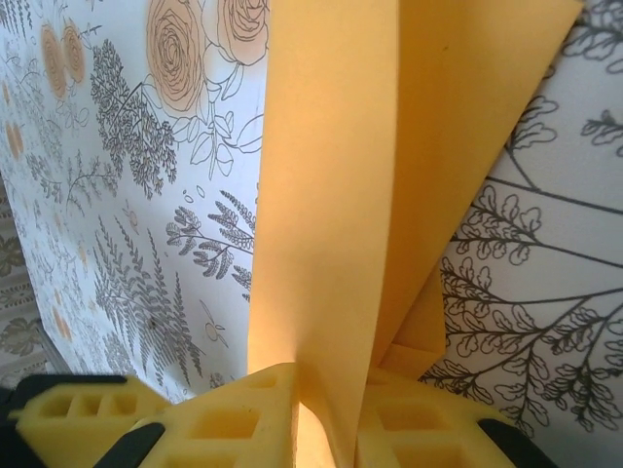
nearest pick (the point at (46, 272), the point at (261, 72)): The point at (261, 72).
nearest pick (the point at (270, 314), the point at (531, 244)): The point at (531, 244).
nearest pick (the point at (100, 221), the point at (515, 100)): The point at (515, 100).
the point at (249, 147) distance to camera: 11 cm.
